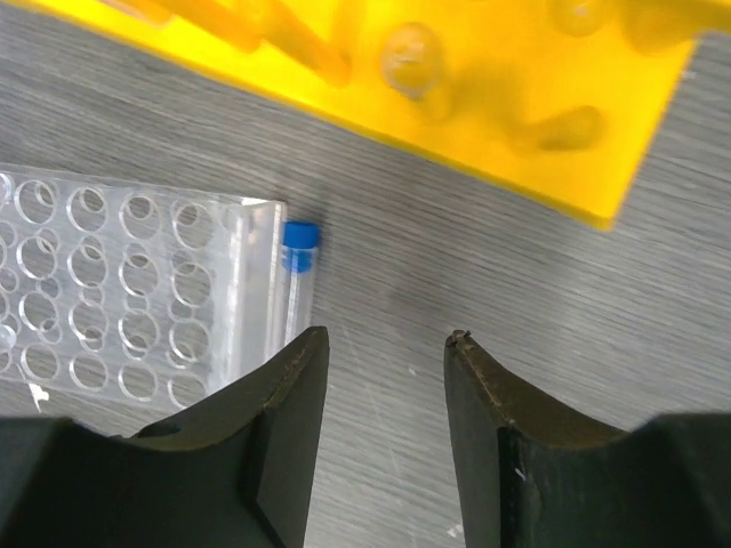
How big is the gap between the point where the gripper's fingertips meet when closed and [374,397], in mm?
55

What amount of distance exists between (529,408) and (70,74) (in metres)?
0.202

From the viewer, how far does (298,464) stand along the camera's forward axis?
10.3 centimetres

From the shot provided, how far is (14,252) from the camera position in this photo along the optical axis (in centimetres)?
20.4

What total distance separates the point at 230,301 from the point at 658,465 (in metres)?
0.168

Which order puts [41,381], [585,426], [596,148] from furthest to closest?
[41,381] > [596,148] > [585,426]

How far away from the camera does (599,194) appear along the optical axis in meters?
0.151

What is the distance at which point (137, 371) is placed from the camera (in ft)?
0.687

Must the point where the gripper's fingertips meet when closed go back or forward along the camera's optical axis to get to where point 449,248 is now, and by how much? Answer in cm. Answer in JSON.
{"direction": "forward", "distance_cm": 2.9}

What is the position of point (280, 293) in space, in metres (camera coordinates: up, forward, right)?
(-0.008, 0.193, -0.032)

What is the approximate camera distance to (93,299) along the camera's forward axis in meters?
0.200

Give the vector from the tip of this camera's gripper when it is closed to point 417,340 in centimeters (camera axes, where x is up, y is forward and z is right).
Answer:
(-0.6, 3.8, 1.5)

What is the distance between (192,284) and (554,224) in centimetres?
13.5

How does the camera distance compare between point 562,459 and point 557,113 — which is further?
point 557,113

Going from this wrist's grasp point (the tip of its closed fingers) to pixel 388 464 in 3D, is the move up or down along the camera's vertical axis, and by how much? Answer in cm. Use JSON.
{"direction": "down", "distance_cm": 5.8}

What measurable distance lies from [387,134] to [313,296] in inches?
2.66

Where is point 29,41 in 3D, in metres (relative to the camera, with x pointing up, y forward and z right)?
(0.088, 0.193, -0.126)

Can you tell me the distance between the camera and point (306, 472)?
0.374 feet

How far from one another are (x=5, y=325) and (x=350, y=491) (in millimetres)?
160

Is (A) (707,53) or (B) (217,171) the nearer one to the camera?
(A) (707,53)

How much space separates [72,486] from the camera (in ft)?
0.122

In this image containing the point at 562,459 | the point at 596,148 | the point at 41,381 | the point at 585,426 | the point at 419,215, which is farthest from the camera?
the point at 41,381

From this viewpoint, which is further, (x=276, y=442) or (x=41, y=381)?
(x=41, y=381)

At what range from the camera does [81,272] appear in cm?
19.9

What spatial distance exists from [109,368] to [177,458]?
0.190 meters

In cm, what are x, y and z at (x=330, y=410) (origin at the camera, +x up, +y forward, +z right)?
(-5.5, 20.0, -1.4)

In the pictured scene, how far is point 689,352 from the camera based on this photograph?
0.169m
